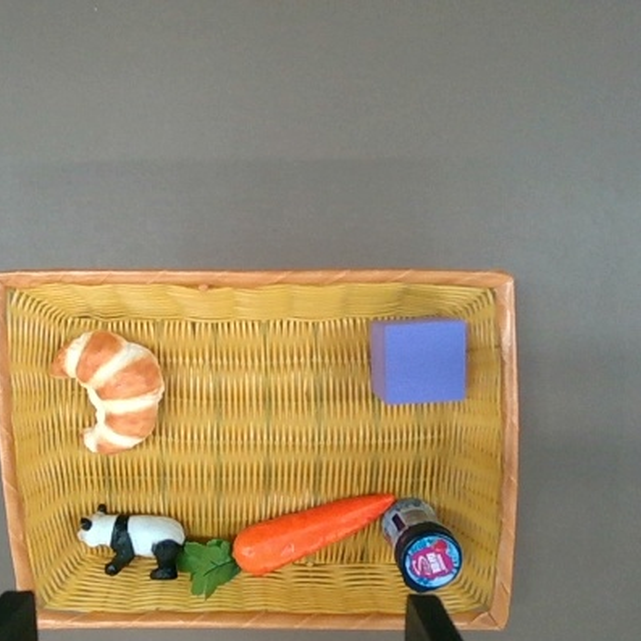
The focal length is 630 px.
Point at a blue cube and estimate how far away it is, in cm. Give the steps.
Pixel: (418, 356)
Opposite edges: (418, 320), (418, 402)
Size in the image = 402 - 320 = 82 px
Real size ≈ 6.1 cm
Distance = focal length * real size / size in the image = 630 * 6.1 / 82 = 46.9 cm
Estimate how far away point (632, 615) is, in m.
0.565
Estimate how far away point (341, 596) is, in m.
0.522
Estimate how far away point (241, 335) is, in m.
0.525
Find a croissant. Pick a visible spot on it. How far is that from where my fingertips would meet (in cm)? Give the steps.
Where the fingertips would meet: pixel (220, 631), depth ≈ 16.4 cm
Croissant: pixel (117, 370), depth ≈ 48.1 cm
Forward = object depth - fingertip depth = 48.1 - 16.4 = 31.7 cm
Right of the fingertips ≈ -9.9 cm
Down from the fingertips ≈ -8.1 cm
Straight-line distance = sqrt(forward^2 + right^2 + down^2) = sqrt(31.7^2 + (-9.9)^2 + (-8.1)^2) = 34.2 cm
